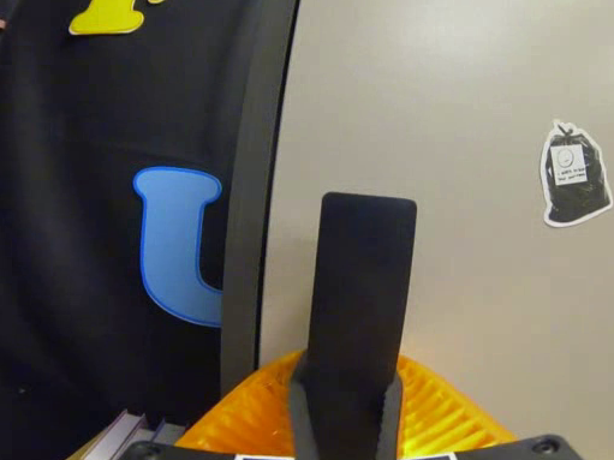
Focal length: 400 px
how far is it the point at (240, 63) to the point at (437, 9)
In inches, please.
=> Around 22 inches
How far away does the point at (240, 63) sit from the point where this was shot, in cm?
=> Around 62 centimetres
